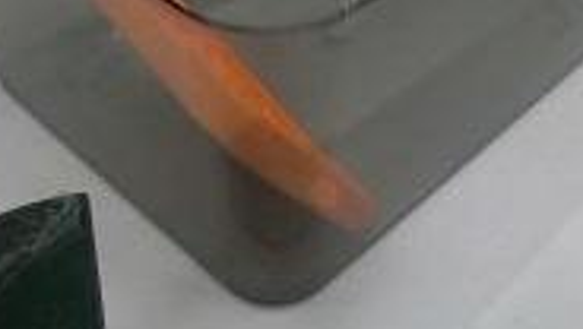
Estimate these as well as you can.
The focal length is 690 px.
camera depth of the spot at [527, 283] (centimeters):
21.0
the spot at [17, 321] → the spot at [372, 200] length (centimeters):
14.0
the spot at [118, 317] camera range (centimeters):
20.5
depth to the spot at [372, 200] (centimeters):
20.2
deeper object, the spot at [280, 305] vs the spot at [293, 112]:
spot at [280, 305]
